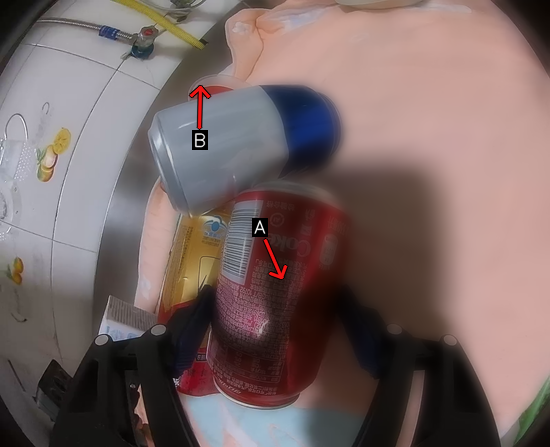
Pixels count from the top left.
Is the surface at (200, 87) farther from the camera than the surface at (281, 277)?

Yes

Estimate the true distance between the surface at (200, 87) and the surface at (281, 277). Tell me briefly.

About 19.4 centimetres.

